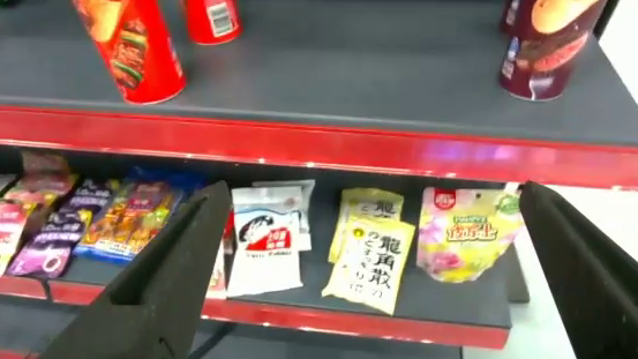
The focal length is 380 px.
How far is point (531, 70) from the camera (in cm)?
35.7
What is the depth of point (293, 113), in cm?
36.1
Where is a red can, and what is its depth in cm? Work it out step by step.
Location: (126, 24)
Opposite edges: (104, 58), (167, 26)
Apparent span = sqrt((167 - 104)**2 + (58 - 26)**2) = 71 px
Real span ~ 6.2 cm
Distance from the camera = focal length * real span / apparent span = 380 * 6.2 / 71 = 33.2 cm
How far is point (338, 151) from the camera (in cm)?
36.3
